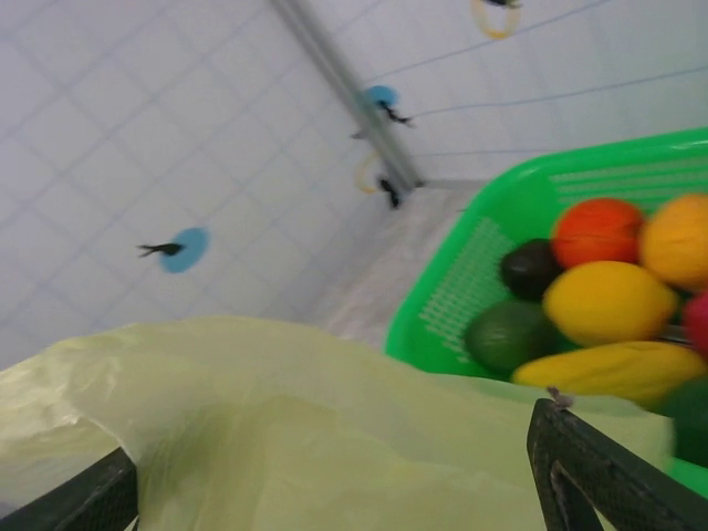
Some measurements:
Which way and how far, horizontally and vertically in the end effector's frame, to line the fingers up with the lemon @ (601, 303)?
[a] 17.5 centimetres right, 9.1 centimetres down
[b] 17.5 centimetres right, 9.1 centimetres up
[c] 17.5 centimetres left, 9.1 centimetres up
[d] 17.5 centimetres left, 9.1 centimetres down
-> a
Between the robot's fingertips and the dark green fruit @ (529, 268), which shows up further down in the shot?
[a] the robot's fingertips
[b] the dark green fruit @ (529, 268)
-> a
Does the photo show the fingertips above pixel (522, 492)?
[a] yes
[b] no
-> a
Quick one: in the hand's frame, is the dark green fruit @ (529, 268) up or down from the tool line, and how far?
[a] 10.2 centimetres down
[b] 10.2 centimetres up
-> a
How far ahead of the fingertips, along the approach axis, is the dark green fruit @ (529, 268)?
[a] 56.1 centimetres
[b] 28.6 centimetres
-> b
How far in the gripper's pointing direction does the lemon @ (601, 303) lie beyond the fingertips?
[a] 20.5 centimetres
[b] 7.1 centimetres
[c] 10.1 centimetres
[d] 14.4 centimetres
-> a
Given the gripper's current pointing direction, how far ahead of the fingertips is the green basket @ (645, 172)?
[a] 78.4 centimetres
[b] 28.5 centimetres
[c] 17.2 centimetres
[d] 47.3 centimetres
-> b
